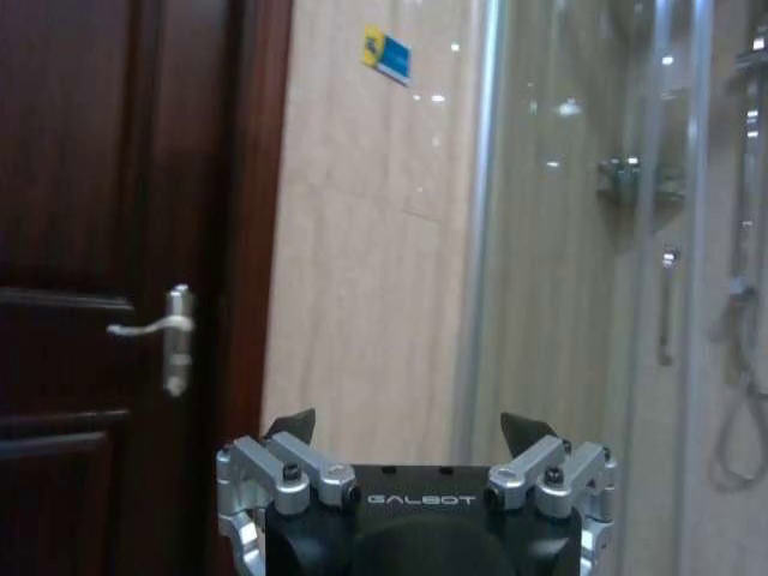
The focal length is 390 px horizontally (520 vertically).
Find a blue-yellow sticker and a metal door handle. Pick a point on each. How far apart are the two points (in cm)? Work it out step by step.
Blue-yellow sticker: at (385, 54), depth ≈ 80.5 cm
Metal door handle: at (177, 323), depth ≈ 66.7 cm
Gap in the image plane ≈ 54.0 cm
Depth gap = 80.5 − 66.7 = 13.8 cm
Distance = √(gap in the image plane² + depth gap²) = √(54.0² + 13.8²) = 55.7 cm
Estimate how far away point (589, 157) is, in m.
0.791
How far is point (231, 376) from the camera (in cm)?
63.1
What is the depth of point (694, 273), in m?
0.640
